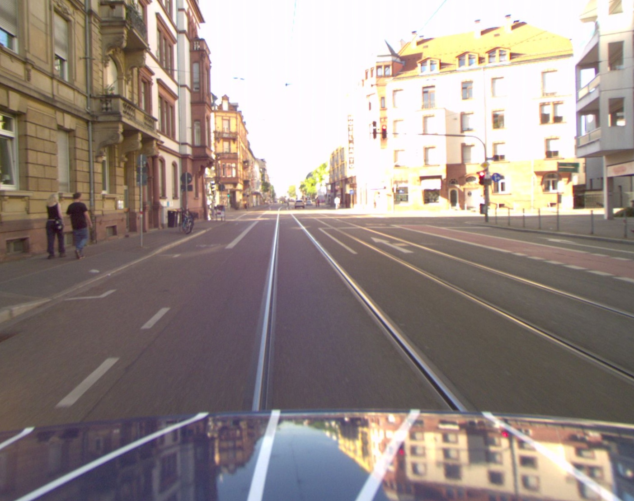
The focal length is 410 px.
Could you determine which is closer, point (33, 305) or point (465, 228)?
point (33, 305)

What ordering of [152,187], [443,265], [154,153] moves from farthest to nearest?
1. [152,187]
2. [154,153]
3. [443,265]

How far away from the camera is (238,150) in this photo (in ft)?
217

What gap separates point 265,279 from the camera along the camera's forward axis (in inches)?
344

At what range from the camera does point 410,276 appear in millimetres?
8951

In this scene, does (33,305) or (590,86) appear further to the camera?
(590,86)

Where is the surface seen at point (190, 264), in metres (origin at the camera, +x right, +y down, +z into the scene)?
(-3.52, 0.37, 11.07)

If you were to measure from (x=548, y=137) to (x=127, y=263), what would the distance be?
4476 centimetres

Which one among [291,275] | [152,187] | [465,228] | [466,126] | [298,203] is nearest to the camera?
[291,275]

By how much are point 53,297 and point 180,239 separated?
9.97m

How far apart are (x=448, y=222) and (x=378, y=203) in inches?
951

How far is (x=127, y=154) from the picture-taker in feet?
52.9

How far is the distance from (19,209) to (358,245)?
10.3 metres

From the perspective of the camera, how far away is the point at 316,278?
8830mm

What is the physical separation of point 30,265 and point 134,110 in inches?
321

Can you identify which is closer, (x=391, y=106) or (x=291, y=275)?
(x=291, y=275)

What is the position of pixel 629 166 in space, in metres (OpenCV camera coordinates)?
(15.89, -4.43, 22.60)

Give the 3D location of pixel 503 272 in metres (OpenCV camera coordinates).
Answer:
(3.94, 0.42, 9.45)

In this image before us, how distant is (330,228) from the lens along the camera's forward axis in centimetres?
2236

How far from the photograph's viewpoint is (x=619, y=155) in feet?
78.2

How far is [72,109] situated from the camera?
1241 centimetres

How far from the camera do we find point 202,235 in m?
20.1

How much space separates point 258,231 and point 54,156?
1147 centimetres
